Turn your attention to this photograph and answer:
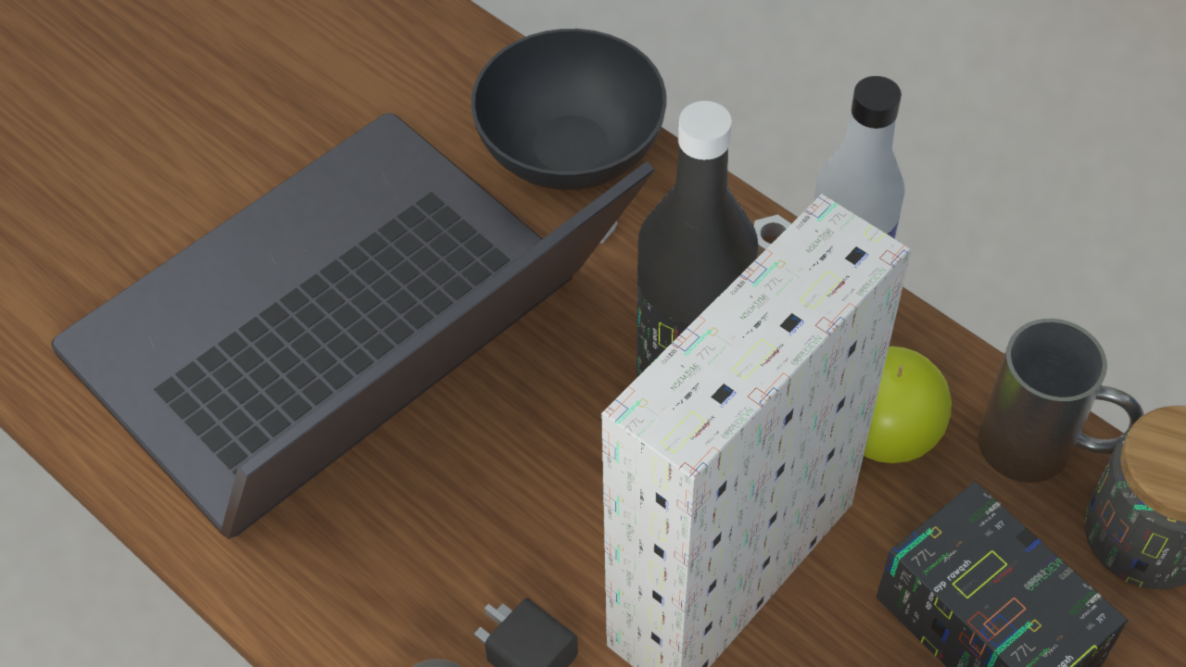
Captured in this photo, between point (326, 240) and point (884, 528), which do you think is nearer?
point (884, 528)

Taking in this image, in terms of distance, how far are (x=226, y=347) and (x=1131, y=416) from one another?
0.637m

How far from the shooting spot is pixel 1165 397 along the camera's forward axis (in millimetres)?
2141

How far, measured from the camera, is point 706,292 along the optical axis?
1040 mm

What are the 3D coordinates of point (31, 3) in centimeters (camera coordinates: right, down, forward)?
(-48.6, -28.6, 145.1)

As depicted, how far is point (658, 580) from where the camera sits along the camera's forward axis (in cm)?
96.5

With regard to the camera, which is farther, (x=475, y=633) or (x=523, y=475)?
(x=523, y=475)

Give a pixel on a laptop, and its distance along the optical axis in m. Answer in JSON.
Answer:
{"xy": [319, 316], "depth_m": 1.244}

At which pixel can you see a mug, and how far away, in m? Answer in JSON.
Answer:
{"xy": [1040, 421], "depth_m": 1.106}

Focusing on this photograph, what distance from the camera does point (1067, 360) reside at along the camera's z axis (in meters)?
1.143

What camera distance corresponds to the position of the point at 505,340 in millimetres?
1245

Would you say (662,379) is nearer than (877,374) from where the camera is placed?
Yes

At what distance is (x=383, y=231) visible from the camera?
1.288 m

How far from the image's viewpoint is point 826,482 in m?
1.065

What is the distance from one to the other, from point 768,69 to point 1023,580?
1523mm

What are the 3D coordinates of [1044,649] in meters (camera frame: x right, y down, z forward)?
(0.276, 0.193, 1.025)

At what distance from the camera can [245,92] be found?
1.389m

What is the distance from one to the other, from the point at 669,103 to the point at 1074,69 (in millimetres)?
598

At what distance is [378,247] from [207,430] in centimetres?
19.5
